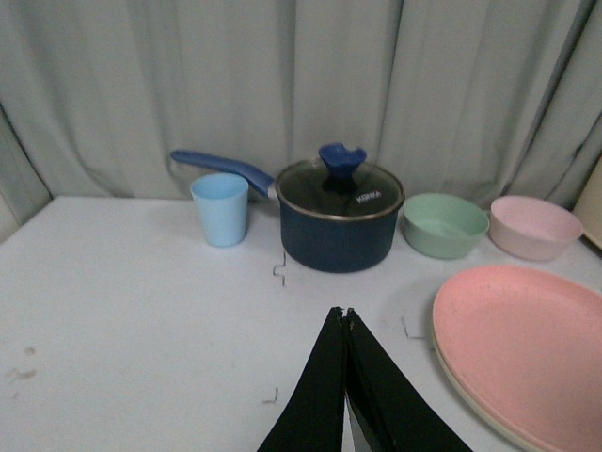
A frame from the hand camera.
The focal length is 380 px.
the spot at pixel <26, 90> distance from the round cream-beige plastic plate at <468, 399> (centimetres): 64
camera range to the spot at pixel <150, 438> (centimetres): 32
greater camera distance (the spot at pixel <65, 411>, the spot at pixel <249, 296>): spot at pixel <249, 296>
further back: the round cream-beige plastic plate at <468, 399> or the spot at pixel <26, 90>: spot at pixel <26, 90>
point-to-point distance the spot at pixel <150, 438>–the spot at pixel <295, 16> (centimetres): 47
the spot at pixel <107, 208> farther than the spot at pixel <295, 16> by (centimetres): 16
